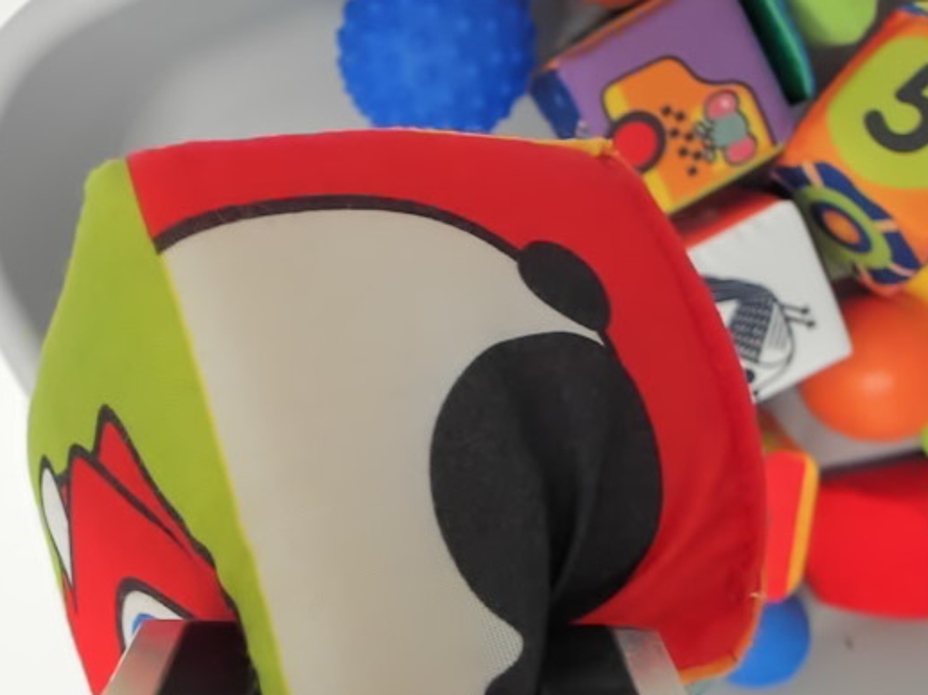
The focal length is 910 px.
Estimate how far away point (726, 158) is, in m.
0.382
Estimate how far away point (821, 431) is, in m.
0.493
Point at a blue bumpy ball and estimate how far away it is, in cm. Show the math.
Location: (437, 47)
Endpoints: (340, 52), (534, 52)
Size in the image = 534 − 340 = 194 px
Real size ≈ 8.8 cm
Distance from the camera = focal length × real size ÷ size in the image = 910 × 8.8 ÷ 194 = 41.3 cm
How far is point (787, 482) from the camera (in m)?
0.427
